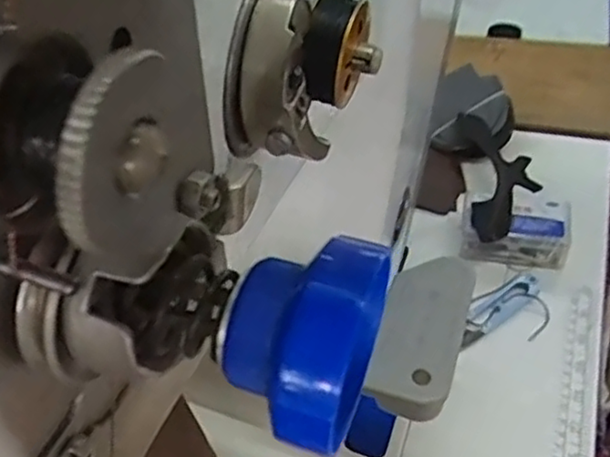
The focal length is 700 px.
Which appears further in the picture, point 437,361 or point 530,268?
point 530,268

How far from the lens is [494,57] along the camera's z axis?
0.79 metres

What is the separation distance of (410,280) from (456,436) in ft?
0.36

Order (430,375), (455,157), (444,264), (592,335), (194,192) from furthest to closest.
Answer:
(455,157), (592,335), (444,264), (430,375), (194,192)

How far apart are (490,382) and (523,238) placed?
13.6 cm

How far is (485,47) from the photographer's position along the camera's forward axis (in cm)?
80.4

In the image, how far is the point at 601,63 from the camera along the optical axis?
76.7 centimetres

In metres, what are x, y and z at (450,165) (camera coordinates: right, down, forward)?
(0.140, -0.061, 0.676)

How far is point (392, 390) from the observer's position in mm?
382

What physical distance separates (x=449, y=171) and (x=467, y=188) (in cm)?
2.7

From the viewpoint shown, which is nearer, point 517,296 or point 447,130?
point 517,296

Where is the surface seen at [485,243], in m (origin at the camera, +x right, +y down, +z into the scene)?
(0.149, 0.012, 0.581)

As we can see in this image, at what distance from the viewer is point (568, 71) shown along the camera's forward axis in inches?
30.13

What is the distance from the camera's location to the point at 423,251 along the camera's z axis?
1.952 ft

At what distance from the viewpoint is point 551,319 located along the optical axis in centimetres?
53.4

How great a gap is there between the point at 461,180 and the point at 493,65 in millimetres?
193

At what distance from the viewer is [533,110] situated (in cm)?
77.3

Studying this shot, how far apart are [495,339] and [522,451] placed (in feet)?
0.30

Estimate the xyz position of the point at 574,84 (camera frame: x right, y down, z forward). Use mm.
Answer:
(291, -156, 763)

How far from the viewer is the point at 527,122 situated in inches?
27.97

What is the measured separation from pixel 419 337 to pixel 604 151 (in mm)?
418

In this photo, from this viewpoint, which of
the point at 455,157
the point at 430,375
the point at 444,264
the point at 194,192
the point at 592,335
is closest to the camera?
the point at 194,192

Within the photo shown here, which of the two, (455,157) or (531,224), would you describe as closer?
(531,224)
